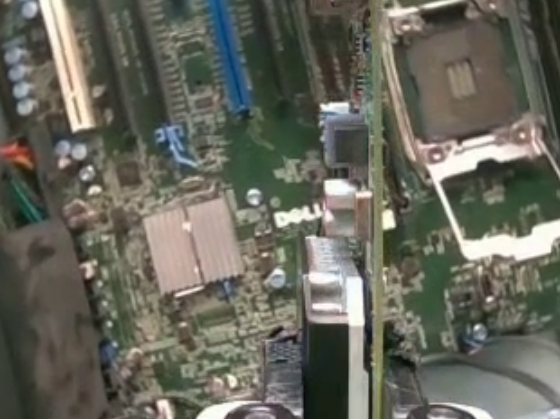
Input: Does dragging the CPU socket leftward take it away from the middle of the image?
Options: yes | no
Output: no
Input: To get the CPU socket out of the picture by the longest sideways route, do I slide it left or right?
Options: left | right
Output: left
